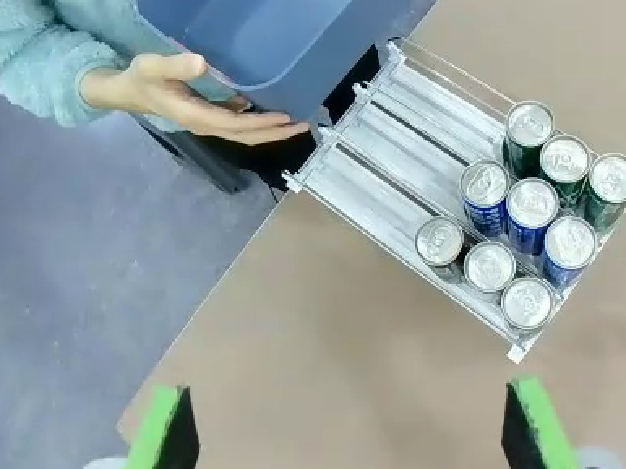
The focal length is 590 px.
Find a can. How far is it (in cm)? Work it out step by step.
Pixel: (531, 198)
Endpoints: (506, 206), (551, 223)
Apparent size = √((551 - 506)² + (223 - 206)²) = 48 px
Actual size ≈ 4.8 cm
Distance from the camera = focal length · actual size / apparent size = 590 · 4.8 / 48 = 59.0 cm
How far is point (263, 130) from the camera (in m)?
0.504
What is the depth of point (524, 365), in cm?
65.3
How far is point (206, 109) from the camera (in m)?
0.479
